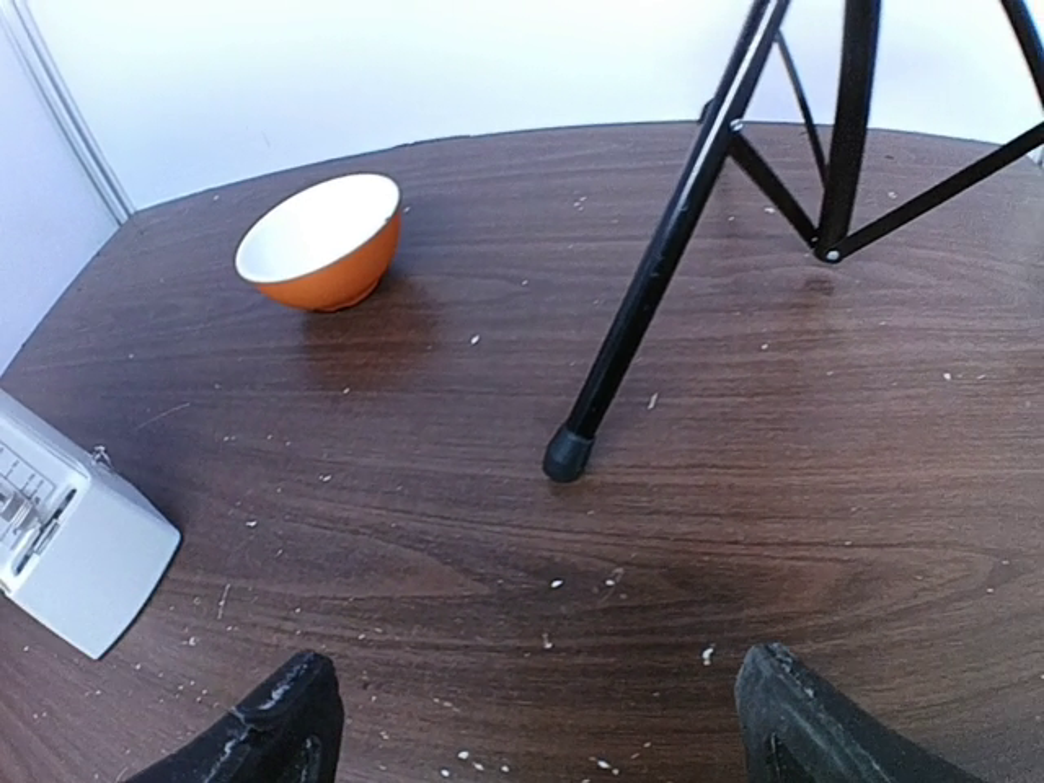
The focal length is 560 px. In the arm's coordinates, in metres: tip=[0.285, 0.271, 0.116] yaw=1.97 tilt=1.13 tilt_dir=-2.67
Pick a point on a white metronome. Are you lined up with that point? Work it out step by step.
White metronome: at (88, 547)
Spot straight below the gripper: (590, 733)
Error right in the image ≈ -0.233 m
Error up in the image ≈ 0.060 m
Image right, in the arm's axes = (cos(yaw), sin(yaw)) = (cos(1.97), sin(1.97)) = (-0.389, 0.921)
Image up, in the arm's axes = (-sin(yaw), cos(yaw)) = (-0.921, -0.389)
Move = error right × image right + error up × image up = -0.233 × (-0.389, 0.921) + 0.060 × (-0.921, -0.389) = (0.035, -0.238) m
Target = tip + move = (0.285, 0.271) + (0.035, -0.238) = (0.320, 0.033) m
Length of the move = √(0.035² + (-0.238)²) = 0.241 m
Lined up (within 0.02 m)? 0.241 ≥ 0.02, so no
